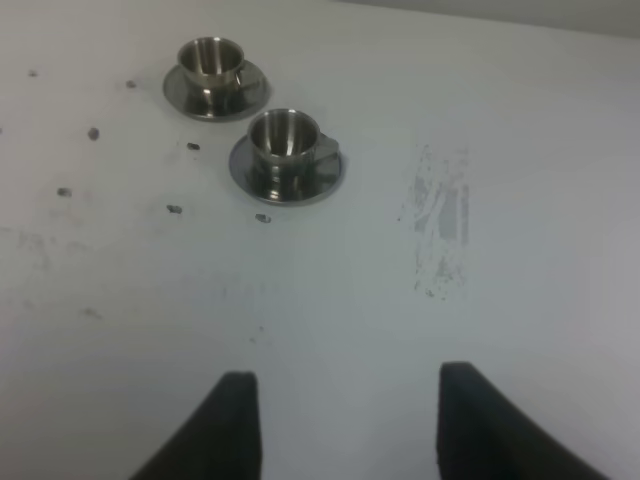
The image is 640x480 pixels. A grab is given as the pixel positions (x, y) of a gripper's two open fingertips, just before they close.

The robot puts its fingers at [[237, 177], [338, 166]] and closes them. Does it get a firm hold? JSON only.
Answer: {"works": true}

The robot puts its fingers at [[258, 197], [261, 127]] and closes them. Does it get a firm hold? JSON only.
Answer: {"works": true}

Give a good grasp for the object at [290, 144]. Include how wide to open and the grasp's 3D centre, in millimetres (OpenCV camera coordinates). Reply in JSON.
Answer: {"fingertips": [[231, 176], [338, 171]], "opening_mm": 88, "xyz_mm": [-26, -57, 493]}

